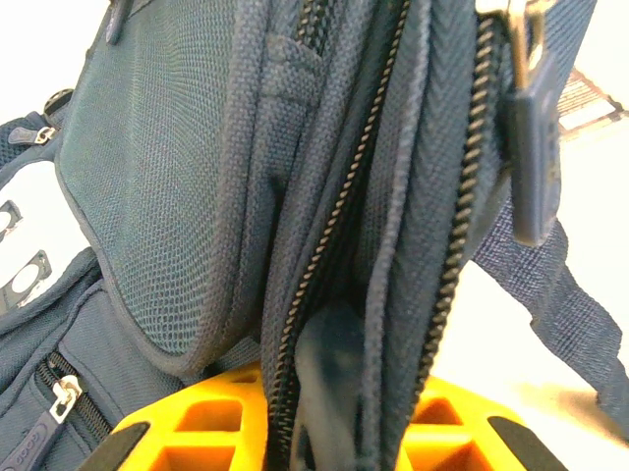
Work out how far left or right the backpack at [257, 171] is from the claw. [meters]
That's 0.011m left.
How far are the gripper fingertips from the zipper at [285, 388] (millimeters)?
That's about 27mm.
